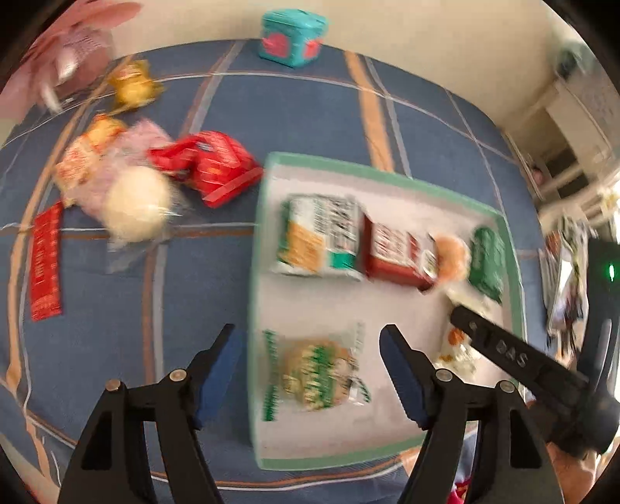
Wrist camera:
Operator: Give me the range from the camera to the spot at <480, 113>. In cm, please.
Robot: That's 38.4 centimeters.
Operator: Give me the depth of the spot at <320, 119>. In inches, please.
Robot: 9.1 inches, roughly.
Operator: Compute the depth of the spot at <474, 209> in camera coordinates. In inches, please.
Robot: It's 8.9 inches away.
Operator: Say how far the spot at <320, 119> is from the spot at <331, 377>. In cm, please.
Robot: My estimate is 25.4 centimeters.
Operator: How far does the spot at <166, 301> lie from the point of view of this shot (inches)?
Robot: About 6.1 inches from the camera.
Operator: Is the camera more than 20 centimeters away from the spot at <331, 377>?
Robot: no
